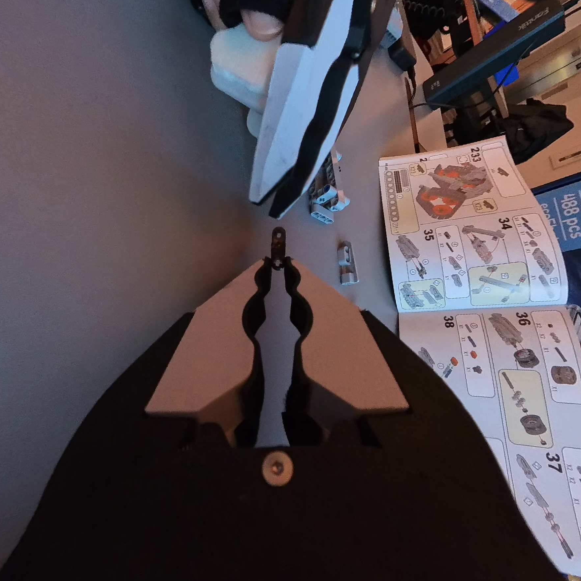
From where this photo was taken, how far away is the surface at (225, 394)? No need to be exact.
about 7 cm

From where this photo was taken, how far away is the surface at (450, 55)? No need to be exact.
about 247 cm

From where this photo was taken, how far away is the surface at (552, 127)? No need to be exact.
about 209 cm

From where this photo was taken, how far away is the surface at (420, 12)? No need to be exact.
about 183 cm

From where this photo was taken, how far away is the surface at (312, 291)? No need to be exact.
about 11 cm

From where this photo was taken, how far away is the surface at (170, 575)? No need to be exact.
about 4 cm

